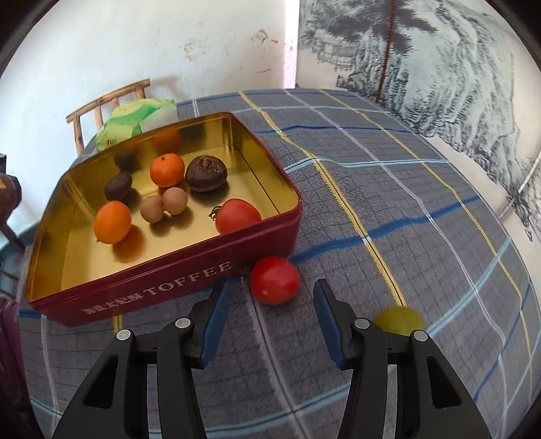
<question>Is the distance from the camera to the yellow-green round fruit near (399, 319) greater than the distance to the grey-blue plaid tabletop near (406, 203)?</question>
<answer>No.</answer>
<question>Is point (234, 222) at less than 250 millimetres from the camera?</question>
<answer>Yes.</answer>
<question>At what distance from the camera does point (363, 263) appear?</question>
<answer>157 millimetres.</answer>
